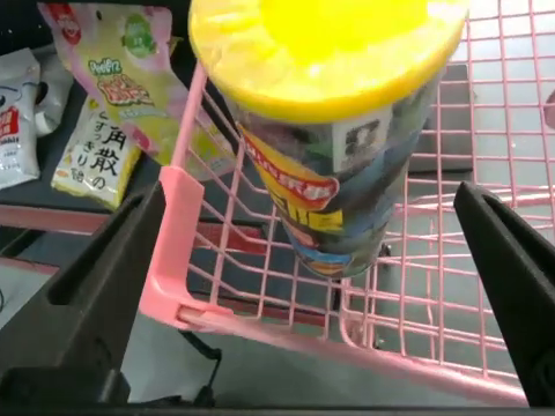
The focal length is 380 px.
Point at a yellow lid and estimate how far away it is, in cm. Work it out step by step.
Pixel: (315, 61)
Opposite edges: (200, 61), (445, 61)
Span in pixels = 445 − 200 = 245 px
Real span ≈ 5.5 cm
Distance = focal length × real span ÷ span in pixels = 380 × 5.5 ÷ 245 = 8.5 cm
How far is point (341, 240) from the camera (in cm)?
17.9
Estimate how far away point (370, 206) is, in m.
0.147
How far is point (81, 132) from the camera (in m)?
0.527
